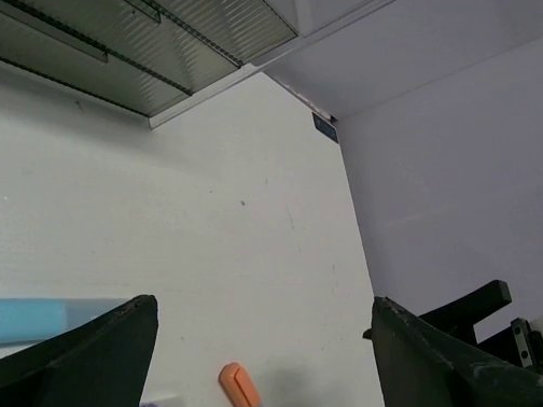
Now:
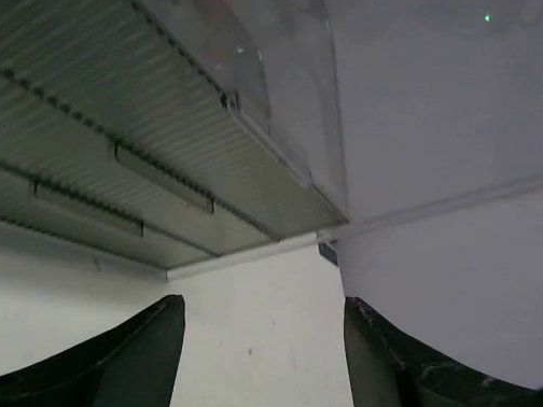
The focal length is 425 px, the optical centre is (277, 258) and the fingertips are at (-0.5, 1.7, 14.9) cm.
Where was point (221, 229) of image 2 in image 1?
[181, 54]
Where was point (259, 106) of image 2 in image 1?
out of view
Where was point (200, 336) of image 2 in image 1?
[188, 181]
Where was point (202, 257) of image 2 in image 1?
[176, 98]
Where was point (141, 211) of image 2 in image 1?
[98, 28]
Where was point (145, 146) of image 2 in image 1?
out of view
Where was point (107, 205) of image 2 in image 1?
[64, 23]
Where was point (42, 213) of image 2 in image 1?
[8, 33]
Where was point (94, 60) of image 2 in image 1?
out of view
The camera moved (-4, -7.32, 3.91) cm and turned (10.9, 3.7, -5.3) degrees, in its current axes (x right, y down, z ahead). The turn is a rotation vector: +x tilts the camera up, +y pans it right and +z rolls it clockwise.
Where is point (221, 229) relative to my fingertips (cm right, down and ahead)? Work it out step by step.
Match in image 1: (181, 54)
Lens distortion: small
Corrected for the turn = (181, 54) rotated by (-10.9, -3.7, 5.3) degrees = (174, 135)
Parallax in y = 135 - 229 = -94 px
Pixels from centre = 135 - 258 = -123 px
Depth = (focal length × move down - pixels from centre × move ahead) / parallax = (425 × (-7.32) - (-123) × 3.91) / (-94) = (-3111 - (-480.93)) / (-94) = -2630.07 / (-94) = 28.0 cm
Right of the camera = (x - centre x) × depth / focal length = (221 - 277) × 28.0 / 425 = -3.7 cm
Down from the camera = (y - centre y) × depth / focal length = (229 - 258) × 28.0 / 425 = -1.9 cm
Offset = (right, down, depth) - fingertips = (-3.7, -1.9, 28.0) - (-0.5, 1.7, 14.9) = (-3.2, -3.6, 13.1) cm
Is that point where the fingertips would close? no
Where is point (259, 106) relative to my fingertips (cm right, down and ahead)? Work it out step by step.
Match in image 1: out of view, so can't triangulate
Estimated depth ≈ 18.3 cm
Right of the camera = (x - centre x) × depth / focal length = (259 - 277) × 18.3 / 425 = -0.8 cm
Down from the camera = (y - centre y) × depth / focal length = (106 - 258) × 18.3 / 425 = -6.5 cm
Offset = (right, down, depth) - fingertips = (-0.8, -6.5, 18.3) - (-0.5, 1.7, 14.9) = (-0.3, -8.2, 3.4) cm
Is that point where the fingertips would close? no
